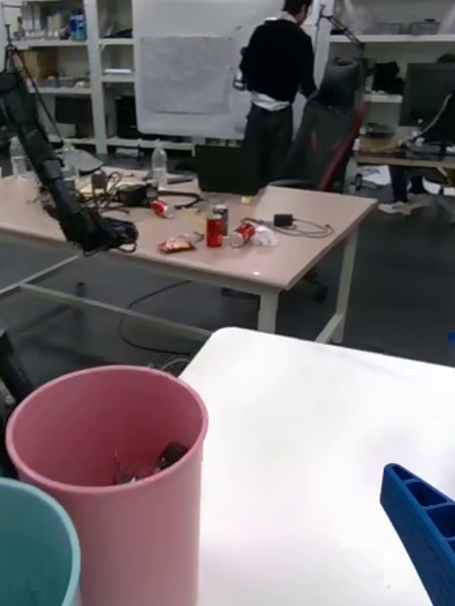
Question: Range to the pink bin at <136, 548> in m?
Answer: 0.39 metres.

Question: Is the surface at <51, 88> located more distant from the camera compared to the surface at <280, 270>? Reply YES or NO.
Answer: YES.

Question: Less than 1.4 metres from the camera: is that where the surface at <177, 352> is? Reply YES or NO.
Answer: NO.

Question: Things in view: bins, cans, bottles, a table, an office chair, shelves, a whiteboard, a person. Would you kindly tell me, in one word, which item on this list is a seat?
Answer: Chair

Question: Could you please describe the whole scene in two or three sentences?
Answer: This looks like a workshop or lab, with a white surface and two colored bins in the foreground and a blue part at the right edge. Behind them, a table holds cans, bottles, cables and other clutter, with a black robot arm reaching over it. A person in dark clothing stands near a whiteboard at the back, with shelves around the room.

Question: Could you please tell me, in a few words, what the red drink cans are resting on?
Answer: The table in the background

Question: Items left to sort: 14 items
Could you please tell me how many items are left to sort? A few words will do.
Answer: 14 items

